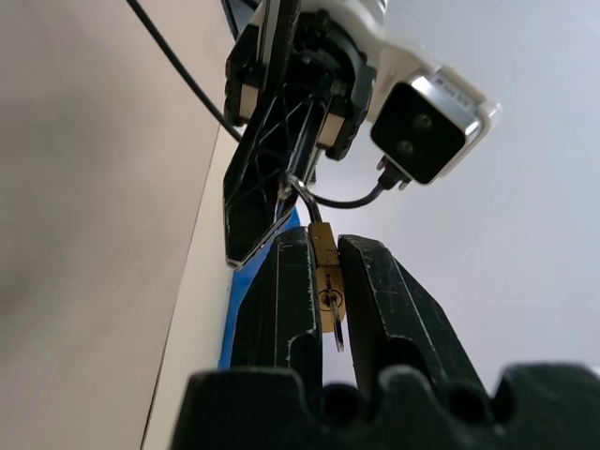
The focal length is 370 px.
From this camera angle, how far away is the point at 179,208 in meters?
0.357

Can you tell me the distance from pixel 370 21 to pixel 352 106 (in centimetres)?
4.2

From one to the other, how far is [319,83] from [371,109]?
0.143 ft

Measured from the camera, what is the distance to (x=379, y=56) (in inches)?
6.39

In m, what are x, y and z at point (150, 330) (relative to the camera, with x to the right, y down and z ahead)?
(-0.115, 0.084, 0.294)

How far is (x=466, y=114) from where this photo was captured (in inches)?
6.03

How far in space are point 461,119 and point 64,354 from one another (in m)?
0.238

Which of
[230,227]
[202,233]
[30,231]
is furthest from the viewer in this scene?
[202,233]

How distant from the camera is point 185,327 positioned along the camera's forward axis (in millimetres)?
353

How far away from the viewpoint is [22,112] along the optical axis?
19.0 centimetres

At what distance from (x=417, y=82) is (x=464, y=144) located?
33mm

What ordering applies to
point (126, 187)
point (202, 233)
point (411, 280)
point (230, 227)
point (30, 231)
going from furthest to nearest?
1. point (202, 233)
2. point (126, 187)
3. point (30, 231)
4. point (230, 227)
5. point (411, 280)

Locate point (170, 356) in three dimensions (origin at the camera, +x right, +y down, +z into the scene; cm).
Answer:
(-10.8, 11.5, 32.0)

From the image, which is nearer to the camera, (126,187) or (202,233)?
(126,187)

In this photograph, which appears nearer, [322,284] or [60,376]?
[322,284]

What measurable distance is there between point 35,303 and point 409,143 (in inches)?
8.11

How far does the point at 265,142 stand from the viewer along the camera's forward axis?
0.437 feet

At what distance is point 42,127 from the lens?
0.202 m

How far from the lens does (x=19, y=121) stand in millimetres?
188

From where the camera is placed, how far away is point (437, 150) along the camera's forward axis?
0.166 m

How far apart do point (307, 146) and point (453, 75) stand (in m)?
0.074

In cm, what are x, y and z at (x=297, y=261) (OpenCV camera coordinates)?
(0.1, 0.8, 7.7)
